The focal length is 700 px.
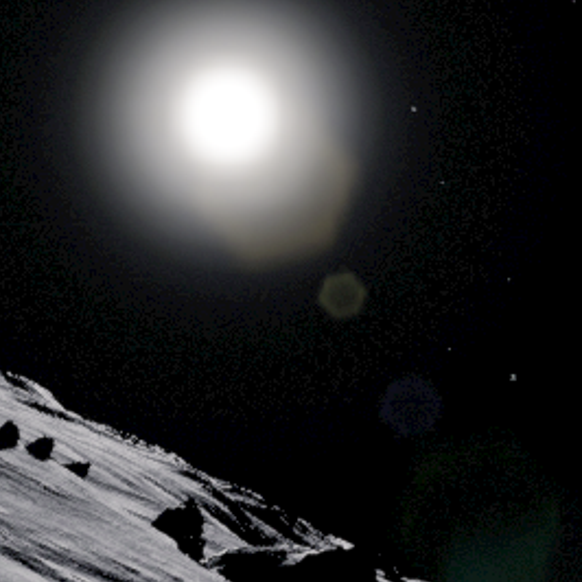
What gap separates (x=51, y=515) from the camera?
3032cm

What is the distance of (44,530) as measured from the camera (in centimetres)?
2642

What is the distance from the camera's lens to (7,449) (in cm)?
4420

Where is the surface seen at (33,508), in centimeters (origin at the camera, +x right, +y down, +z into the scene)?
(-1045, 930, 2994)

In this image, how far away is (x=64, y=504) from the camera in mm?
34869

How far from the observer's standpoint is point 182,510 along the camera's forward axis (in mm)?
70671

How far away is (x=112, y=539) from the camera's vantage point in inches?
1243

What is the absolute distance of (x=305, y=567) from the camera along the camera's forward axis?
1735 inches

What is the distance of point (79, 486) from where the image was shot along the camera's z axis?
150 ft

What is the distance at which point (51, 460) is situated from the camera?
2069 inches
